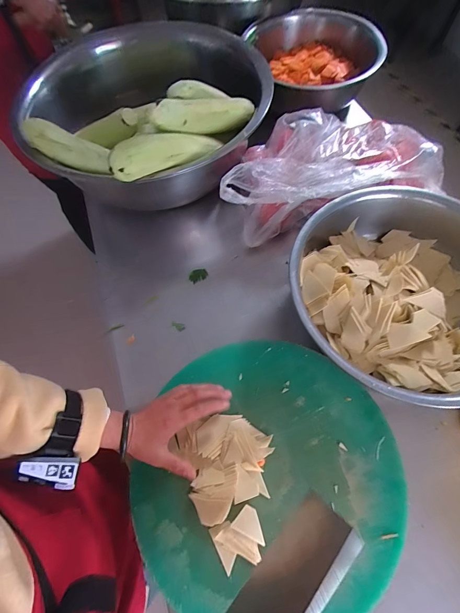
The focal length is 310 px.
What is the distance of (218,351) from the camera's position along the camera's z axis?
1.792ft

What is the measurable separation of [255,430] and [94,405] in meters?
0.246

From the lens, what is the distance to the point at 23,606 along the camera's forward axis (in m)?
0.228

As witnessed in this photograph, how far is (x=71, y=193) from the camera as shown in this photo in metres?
1.195

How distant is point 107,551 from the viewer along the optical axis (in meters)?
0.490

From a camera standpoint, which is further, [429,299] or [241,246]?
[241,246]

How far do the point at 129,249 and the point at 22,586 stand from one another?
0.647 m

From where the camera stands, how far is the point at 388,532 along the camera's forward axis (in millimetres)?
435

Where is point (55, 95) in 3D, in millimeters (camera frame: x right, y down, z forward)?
(-400, -485, 701)

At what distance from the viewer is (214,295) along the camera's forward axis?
630 mm

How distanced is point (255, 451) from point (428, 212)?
1.741ft

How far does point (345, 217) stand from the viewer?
58.7 cm

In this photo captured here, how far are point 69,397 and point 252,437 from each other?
277mm

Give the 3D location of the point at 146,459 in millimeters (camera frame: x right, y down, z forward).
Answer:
(-118, 215, 429)

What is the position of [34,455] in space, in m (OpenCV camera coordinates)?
(-0.239, 0.182, 0.373)

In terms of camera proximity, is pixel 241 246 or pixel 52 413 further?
pixel 241 246

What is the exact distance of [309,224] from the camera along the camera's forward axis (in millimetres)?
545

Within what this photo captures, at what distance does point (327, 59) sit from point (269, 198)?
1.811 ft

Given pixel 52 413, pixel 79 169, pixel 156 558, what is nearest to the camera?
pixel 52 413

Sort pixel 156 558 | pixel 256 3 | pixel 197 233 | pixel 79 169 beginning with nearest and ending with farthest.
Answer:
pixel 156 558 → pixel 79 169 → pixel 197 233 → pixel 256 3

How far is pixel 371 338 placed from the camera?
19.20 inches

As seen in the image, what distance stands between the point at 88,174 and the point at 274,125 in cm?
41.2

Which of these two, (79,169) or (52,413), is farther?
(79,169)
